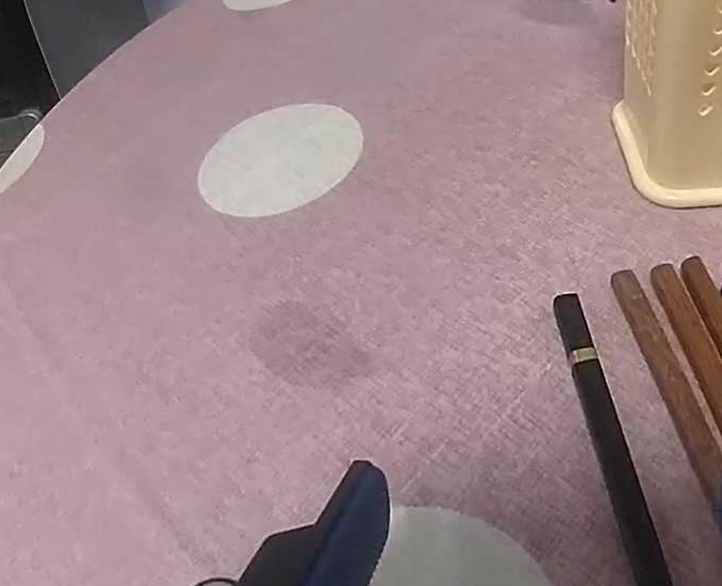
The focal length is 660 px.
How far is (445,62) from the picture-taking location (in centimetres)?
28.3

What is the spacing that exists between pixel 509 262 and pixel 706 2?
9.6cm

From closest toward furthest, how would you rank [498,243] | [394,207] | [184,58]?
[498,243]
[394,207]
[184,58]

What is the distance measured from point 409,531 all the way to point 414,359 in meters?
0.050

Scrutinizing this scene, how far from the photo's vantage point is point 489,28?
29.9 centimetres

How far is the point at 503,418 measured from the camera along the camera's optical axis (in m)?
0.161

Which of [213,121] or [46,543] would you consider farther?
[213,121]

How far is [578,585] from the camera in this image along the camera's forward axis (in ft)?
0.423

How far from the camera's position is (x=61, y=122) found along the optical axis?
1.087ft

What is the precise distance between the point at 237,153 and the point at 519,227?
0.126 meters

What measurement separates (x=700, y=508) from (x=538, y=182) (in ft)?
0.409

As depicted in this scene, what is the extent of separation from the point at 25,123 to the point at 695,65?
825mm

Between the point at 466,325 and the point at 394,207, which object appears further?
the point at 394,207

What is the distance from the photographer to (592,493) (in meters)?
0.142

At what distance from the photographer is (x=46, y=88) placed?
0.760m

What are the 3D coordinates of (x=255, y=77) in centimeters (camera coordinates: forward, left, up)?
(30.9, 5.6, 10.3)

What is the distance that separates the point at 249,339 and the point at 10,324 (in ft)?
0.365

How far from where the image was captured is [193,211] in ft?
0.811

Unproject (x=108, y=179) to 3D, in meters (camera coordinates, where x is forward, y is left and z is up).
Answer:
(0.279, 0.117, 0.049)

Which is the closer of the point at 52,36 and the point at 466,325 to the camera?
the point at 466,325

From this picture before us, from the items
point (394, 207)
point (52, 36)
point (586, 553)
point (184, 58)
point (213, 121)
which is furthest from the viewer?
point (52, 36)

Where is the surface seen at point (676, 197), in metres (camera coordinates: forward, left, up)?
(0.193, -0.101, 0.032)

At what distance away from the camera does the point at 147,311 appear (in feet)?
0.711
